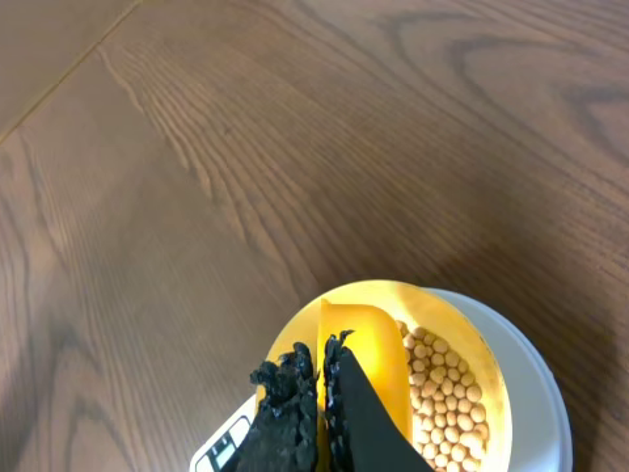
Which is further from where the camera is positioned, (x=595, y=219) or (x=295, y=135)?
(x=295, y=135)

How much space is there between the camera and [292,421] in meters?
0.070

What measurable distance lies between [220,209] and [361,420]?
1.195ft

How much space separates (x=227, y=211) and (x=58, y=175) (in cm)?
33.8

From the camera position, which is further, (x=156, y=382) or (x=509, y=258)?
(x=156, y=382)

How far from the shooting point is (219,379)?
1.080 feet

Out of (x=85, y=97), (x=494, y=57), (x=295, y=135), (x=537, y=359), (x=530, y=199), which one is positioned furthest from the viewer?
(x=85, y=97)

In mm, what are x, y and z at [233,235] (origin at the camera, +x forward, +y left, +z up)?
(389, 74, 1)

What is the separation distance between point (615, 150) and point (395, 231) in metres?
0.150

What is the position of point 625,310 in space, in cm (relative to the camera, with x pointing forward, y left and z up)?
(23.6, -17.2, -4.1)

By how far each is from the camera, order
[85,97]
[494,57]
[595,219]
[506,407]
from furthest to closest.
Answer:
1. [85,97]
2. [494,57]
3. [595,219]
4. [506,407]

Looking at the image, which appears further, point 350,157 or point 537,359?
point 350,157

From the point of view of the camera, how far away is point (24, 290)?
0.500 meters

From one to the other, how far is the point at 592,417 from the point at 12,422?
490mm

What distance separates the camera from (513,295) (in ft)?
0.867

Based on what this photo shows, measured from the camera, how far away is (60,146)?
0.623m

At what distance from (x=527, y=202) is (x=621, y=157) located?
0.062 meters

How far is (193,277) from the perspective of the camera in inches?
15.30

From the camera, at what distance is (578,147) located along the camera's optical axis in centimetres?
28.7

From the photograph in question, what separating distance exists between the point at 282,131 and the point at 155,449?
300 mm

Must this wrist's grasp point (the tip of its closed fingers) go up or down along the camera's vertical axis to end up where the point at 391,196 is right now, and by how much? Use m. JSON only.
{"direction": "up", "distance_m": 0.066}

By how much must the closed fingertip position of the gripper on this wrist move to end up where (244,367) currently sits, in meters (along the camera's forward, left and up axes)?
(0.229, 0.052, -0.066)

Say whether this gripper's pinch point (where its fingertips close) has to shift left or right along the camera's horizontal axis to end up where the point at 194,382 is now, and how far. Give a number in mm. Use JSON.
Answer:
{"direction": "left", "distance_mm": 94}

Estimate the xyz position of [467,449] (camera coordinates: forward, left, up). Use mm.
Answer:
(200, -71, -100)

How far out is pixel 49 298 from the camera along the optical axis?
18.60 inches

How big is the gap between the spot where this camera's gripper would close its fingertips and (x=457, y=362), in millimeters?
147

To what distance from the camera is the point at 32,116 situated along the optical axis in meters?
0.720
